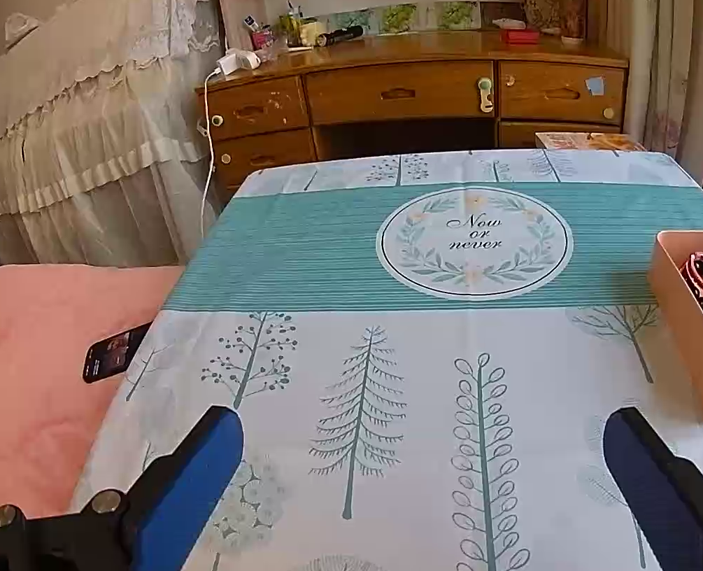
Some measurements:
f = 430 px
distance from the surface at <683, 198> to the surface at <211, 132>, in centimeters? 119.4
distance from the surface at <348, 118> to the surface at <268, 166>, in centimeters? 29.0
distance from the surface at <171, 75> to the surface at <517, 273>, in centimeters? 124.2
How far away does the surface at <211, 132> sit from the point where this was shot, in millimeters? 1190
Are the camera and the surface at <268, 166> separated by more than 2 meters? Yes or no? no
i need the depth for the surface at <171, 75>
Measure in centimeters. 114.8
